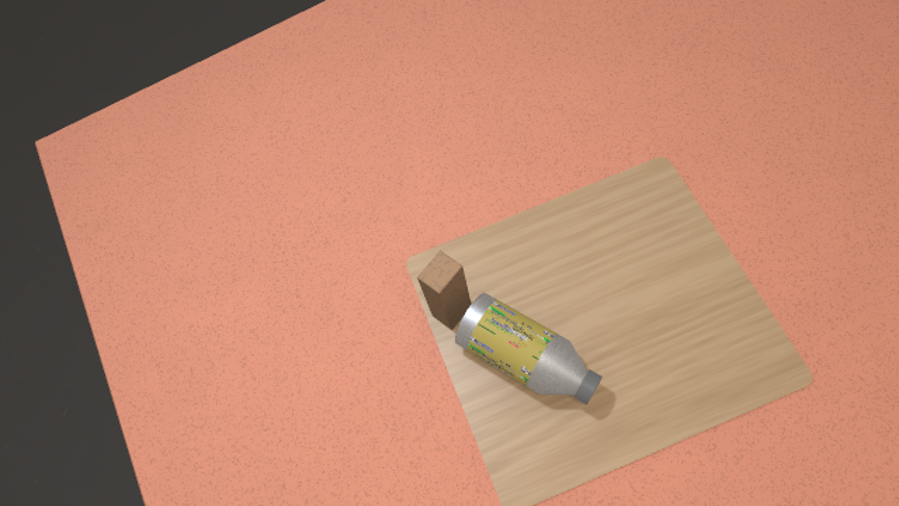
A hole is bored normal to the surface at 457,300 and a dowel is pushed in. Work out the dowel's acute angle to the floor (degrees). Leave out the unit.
0
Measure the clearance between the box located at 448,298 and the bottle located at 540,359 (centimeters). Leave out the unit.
1.3
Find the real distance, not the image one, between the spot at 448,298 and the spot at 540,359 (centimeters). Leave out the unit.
9.9
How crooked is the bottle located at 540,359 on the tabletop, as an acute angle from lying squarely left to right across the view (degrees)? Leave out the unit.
33
